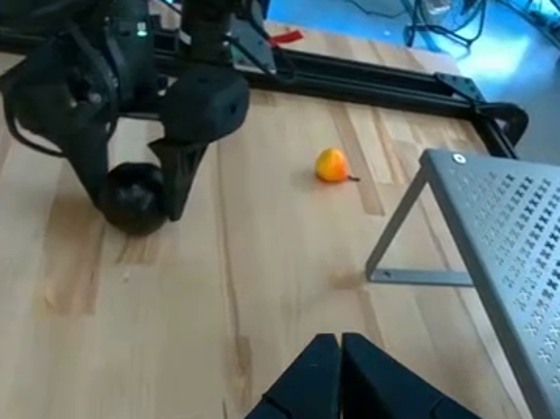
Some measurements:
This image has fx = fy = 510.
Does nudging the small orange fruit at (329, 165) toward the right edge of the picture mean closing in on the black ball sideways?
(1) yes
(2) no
(2) no

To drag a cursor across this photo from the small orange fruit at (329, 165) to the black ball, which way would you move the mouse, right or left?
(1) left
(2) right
(1) left

